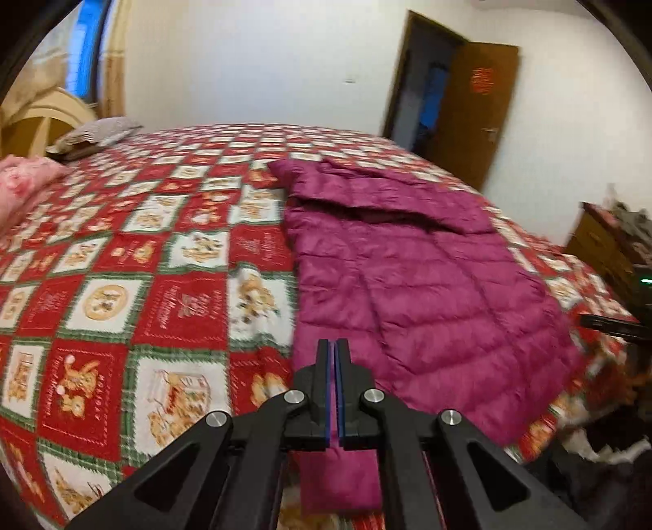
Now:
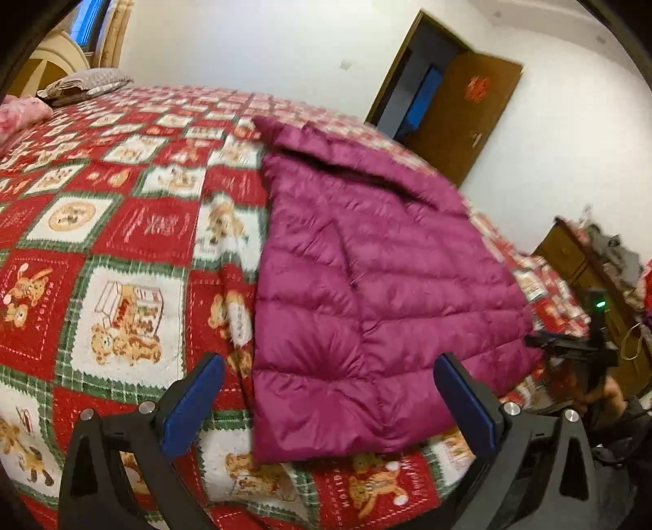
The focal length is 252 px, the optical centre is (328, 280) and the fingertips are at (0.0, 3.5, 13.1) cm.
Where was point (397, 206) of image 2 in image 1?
[423, 241]
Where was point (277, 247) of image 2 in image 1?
[308, 321]
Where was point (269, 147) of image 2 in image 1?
[289, 195]
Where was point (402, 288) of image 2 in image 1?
[432, 340]
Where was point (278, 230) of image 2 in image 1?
[307, 301]
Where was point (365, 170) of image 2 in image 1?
[386, 208]
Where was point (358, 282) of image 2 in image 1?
[389, 341]
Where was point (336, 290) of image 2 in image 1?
[368, 357]
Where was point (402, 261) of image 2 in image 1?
[431, 310]
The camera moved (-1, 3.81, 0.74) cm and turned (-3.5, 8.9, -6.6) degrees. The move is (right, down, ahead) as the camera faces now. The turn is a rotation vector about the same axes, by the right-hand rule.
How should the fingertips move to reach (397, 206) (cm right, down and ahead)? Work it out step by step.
Same point in image 1: (423, 241)
Lens distortion: too large to triangulate
Depth ~ 31.0 cm
Right of the camera ~ 9.1 cm
Down from the camera ~ -9.7 cm
Offset = (right, down, depth) - fingertips = (9.1, -9.7, 31.0) - (0.0, 3.5, 13.1) = (9.1, -13.2, 17.9) cm
Between the fingers? no
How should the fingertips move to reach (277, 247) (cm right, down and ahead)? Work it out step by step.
Same point in image 1: (308, 321)
Lens distortion: small
Without the rotation = (308, 321) rotated by (3.5, -8.9, 6.6) degrees = (264, 301)
Parallax in y = 301 - 247 = 54 px
Pixels from centre = 301 - 280 = 21 px
Depth = (focal length * move down - pixels from centre * move ahead) / parallax = (252 * 3.81 - 21 * 0.74) / 54 = (960.12 - 15.54) / 54 = 944.58 / 54 = 17.5 cm
Right of the camera = (x - centre x) * depth / focal length = (277 - 328) * 17.5 / 252 = -3.5 cm
Down from the camera = (y - centre y) * depth / focal length = (247 - 280) * 17.5 / 252 = -2.3 cm
Offset = (right, down, depth) - fingertips = (-3.5, -2.3, 17.5) - (0.0, 3.5, 13.1) = (-3.5, -5.8, 4.4) cm
Between the fingers? no
